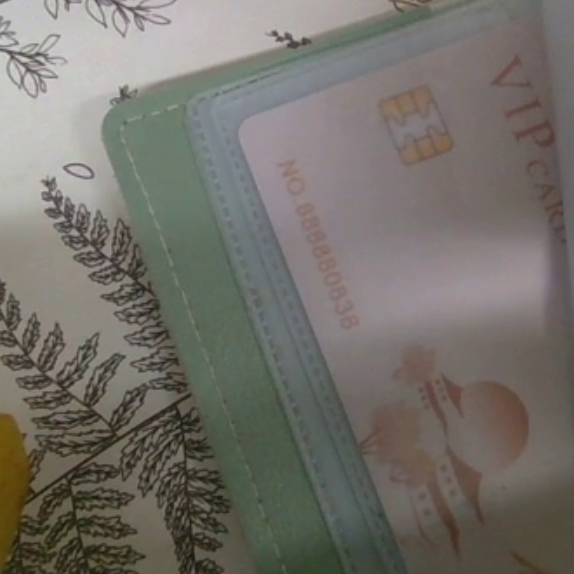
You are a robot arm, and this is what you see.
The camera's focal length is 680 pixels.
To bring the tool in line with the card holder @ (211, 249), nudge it left.
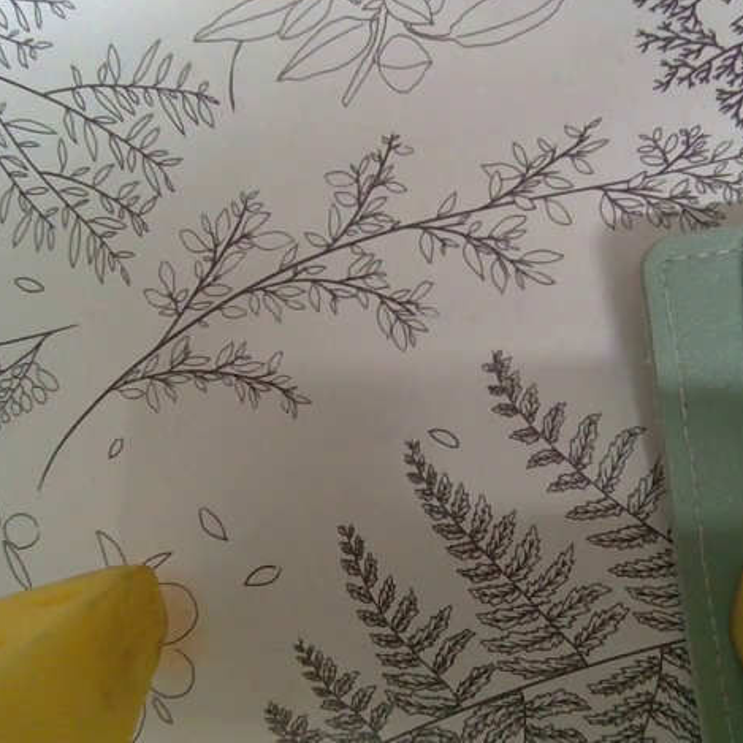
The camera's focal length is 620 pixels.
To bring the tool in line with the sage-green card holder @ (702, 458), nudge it right.
